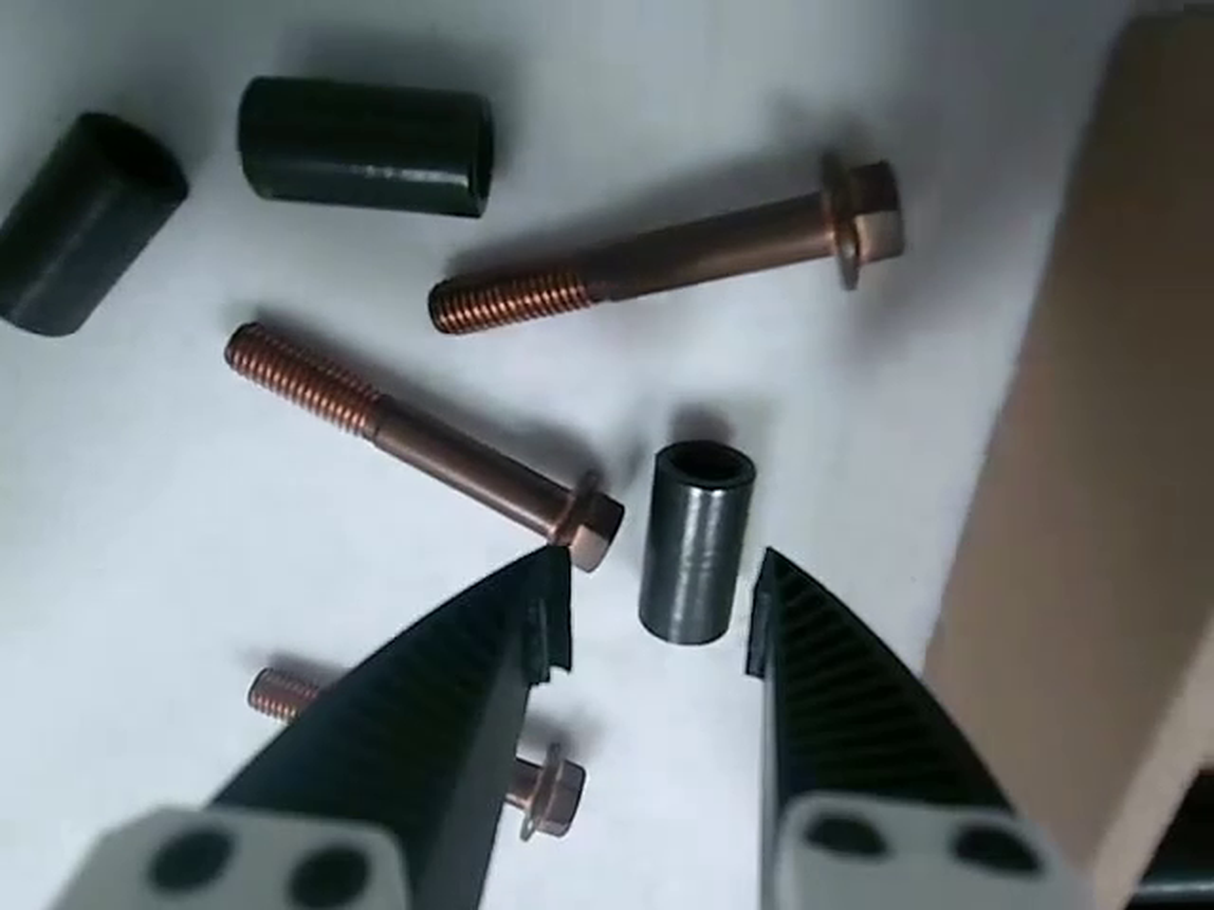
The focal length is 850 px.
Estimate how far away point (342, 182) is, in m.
0.124
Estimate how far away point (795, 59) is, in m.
0.127
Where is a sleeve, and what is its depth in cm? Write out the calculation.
Position in the image: (697, 541)
Opposite edges: (683, 645), (708, 440)
Apparent size = √((708 - 683)² + (645 - 440)²) = 207 px
True size ≈ 3.7 cm
Depth = focal length · true size / apparent size = 850 · 3.7 / 207 = 15.2 cm
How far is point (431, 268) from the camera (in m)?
0.144
